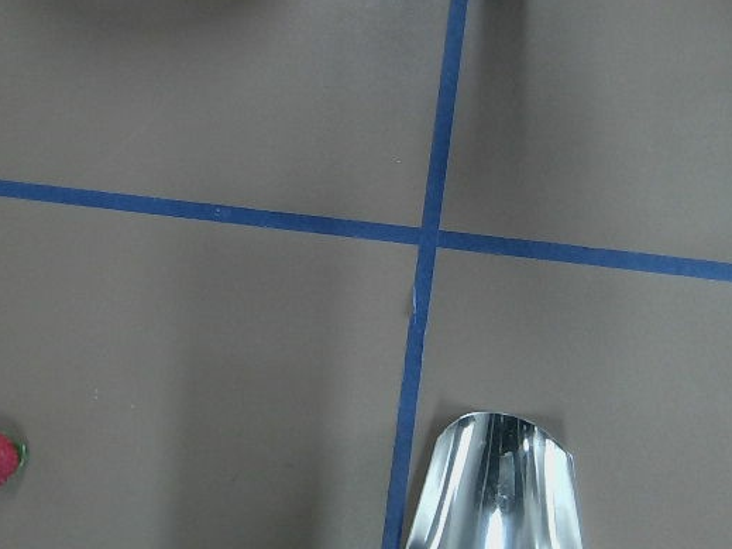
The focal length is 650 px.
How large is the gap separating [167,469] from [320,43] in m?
0.26

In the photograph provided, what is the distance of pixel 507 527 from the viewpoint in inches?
13.48

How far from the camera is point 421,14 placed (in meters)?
0.38

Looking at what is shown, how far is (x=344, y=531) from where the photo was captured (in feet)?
1.20

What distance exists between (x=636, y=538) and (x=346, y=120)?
0.28 metres

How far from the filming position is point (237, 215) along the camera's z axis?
0.38m

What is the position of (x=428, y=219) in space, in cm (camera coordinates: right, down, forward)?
(3.5, -3.1, 37.3)

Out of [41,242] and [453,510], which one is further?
[41,242]

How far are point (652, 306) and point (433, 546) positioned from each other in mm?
176

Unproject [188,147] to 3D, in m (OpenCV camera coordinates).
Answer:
(-0.105, -0.075, 0.380)

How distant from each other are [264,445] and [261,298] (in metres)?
0.08

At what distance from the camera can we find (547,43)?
0.38m

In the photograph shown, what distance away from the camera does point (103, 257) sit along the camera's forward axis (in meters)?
0.38

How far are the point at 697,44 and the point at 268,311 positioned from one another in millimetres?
284

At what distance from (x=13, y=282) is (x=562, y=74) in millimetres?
342

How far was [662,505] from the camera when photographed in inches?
14.19

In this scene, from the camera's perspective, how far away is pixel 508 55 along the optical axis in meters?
0.38

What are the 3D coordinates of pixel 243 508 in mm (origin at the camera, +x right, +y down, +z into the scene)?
(-70, 133, 368)

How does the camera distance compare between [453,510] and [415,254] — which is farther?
[415,254]

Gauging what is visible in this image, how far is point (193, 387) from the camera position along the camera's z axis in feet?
1.22
